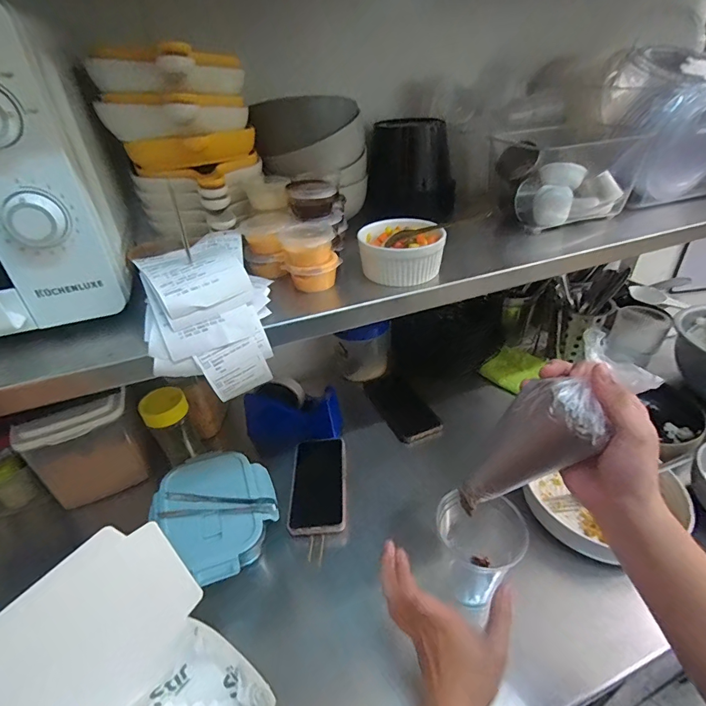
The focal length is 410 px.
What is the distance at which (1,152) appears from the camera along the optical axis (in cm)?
31.6

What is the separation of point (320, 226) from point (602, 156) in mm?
463

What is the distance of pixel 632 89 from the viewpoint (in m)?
0.574

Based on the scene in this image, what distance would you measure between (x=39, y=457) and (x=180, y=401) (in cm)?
19.0

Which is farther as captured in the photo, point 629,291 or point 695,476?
point 629,291

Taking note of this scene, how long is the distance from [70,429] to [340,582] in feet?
1.394

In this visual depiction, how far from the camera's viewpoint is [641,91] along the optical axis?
0.562 meters

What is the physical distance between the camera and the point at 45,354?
1.480 feet

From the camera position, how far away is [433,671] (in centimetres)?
35.4

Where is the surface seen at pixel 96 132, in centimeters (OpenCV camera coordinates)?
(-27.7, -23.8, 44.4)

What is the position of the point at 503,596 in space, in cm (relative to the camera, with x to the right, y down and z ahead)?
(13.5, 21.9, 36.9)

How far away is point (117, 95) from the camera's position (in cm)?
41.7

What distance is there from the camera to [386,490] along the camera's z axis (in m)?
0.658

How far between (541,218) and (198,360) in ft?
1.578

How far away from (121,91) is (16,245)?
191 millimetres

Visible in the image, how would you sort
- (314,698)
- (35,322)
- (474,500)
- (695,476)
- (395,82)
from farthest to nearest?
(395,82) > (695,476) > (314,698) > (35,322) > (474,500)

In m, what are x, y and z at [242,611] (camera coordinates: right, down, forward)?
(-0.138, 0.322, 0.513)

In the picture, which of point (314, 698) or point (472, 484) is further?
point (314, 698)

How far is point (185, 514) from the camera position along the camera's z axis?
0.529m

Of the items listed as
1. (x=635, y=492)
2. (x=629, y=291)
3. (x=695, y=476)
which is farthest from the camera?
(x=629, y=291)

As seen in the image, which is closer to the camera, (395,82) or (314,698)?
(314,698)

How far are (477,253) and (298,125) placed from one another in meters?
0.328

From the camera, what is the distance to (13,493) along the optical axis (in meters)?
0.614
